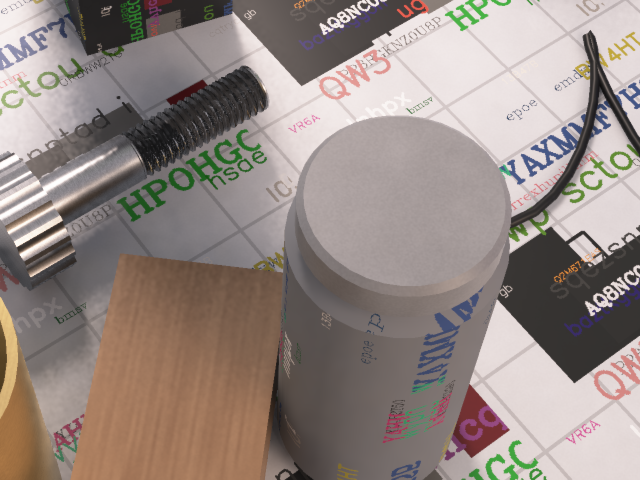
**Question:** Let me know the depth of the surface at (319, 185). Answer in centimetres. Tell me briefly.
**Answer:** Depth: 35.6 centimeters.

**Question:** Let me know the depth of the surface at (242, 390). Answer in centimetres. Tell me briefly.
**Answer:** Depth: 43.8 centimeters.

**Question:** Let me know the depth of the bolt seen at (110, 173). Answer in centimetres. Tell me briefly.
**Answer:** Depth: 49.0 centimeters.

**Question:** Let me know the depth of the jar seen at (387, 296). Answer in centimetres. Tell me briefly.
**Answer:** Depth: 34.2 centimeters.

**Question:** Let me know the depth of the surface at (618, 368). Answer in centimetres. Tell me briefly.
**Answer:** Depth: 49.3 centimeters.

